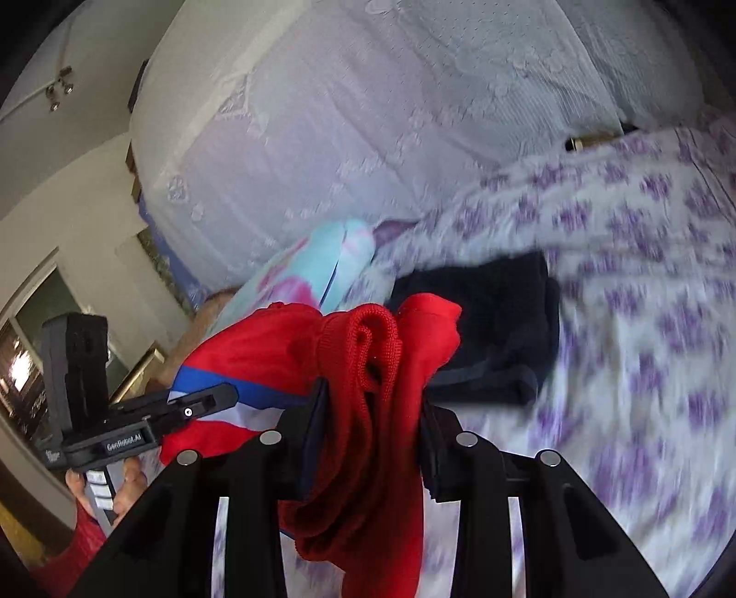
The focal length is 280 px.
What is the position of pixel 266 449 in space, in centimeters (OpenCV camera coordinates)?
(-3.1, 4.0, 7.3)

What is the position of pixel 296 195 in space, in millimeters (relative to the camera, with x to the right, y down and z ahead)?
(-187, -301, 659)

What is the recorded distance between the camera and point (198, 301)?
1403mm

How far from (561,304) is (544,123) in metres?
0.274

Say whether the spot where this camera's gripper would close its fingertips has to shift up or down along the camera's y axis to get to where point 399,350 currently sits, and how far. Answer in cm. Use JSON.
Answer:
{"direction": "up", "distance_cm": 2.4}

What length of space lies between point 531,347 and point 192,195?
1.025 metres

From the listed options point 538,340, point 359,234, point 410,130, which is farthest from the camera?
point 359,234

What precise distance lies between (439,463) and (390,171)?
569mm

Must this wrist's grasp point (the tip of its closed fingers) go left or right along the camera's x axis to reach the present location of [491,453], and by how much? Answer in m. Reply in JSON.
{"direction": "right", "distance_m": 0.035}

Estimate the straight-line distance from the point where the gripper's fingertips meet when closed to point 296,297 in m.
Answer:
0.407

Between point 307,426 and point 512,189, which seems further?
point 512,189

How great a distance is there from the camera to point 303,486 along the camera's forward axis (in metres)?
0.068

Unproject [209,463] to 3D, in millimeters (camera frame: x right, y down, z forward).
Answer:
(-48, 44, 65)

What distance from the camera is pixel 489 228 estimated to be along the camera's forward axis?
0.395 metres

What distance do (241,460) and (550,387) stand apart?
0.847ft

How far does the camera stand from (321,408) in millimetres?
95

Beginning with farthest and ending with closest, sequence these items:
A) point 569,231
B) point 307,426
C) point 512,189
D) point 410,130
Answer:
1. point 410,130
2. point 512,189
3. point 569,231
4. point 307,426

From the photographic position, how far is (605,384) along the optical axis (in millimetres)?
182

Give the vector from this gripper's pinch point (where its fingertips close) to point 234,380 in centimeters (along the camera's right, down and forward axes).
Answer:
(-9.0, 0.7, 3.9)

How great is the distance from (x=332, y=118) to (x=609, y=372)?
2.038 ft

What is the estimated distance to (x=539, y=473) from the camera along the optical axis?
0.061 metres

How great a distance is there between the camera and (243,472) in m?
0.062

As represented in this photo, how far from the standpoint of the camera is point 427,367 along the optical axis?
100 mm

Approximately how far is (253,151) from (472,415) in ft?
2.432

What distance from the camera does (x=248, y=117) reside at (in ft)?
1.753

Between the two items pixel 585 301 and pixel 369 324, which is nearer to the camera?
pixel 369 324
